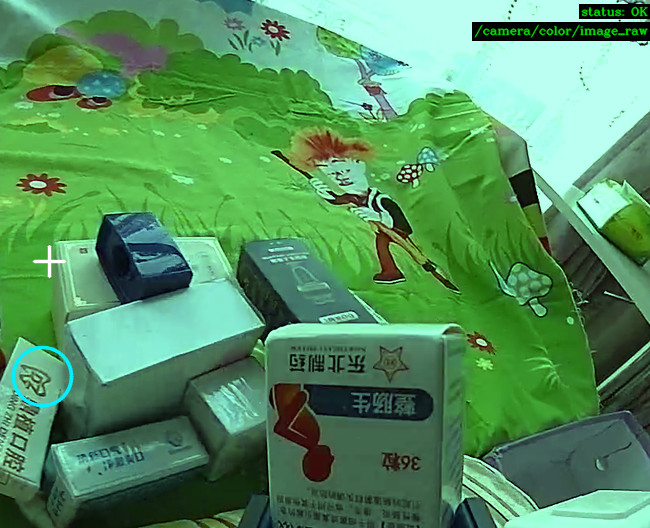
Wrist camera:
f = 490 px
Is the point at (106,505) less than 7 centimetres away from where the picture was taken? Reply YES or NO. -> NO.
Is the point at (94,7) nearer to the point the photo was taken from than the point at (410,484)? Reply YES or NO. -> NO.
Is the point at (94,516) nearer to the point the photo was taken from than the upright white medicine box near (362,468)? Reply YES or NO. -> NO.
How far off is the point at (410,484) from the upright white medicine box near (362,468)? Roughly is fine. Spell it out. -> One centimetre.
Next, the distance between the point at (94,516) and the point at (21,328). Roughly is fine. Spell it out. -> Thirteen centimetres.
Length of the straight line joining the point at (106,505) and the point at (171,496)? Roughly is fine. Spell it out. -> Four centimetres.
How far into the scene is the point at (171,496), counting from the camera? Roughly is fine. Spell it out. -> Twenty centimetres.
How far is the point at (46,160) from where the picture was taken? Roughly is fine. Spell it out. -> Thirty-six centimetres.
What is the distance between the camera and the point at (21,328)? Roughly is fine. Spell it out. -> Twenty-three centimetres.
